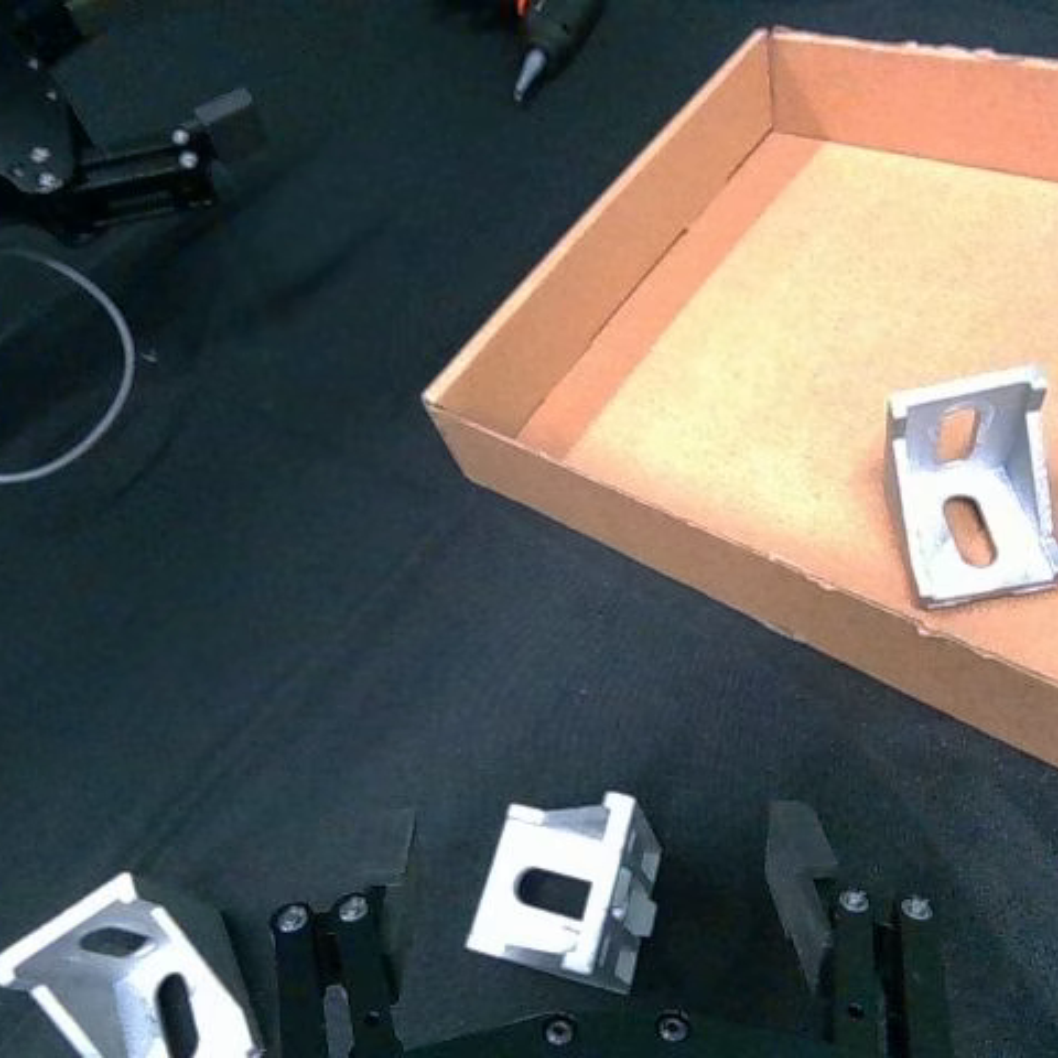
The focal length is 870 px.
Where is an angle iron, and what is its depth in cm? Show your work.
Position in the image: (565, 889)
Edges: (548, 973), (597, 803)
Apparent size = sqrt((597 - 548)^2 + (973 - 803)^2) = 177 px
True size ≈ 4.0 cm
Distance = focal length * true size / apparent size = 870 * 4.0 / 177 = 19.7 cm
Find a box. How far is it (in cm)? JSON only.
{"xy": [708, 532], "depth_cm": 21.3}
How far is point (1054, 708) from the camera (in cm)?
17.7
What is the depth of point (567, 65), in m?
0.422
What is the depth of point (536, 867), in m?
0.212
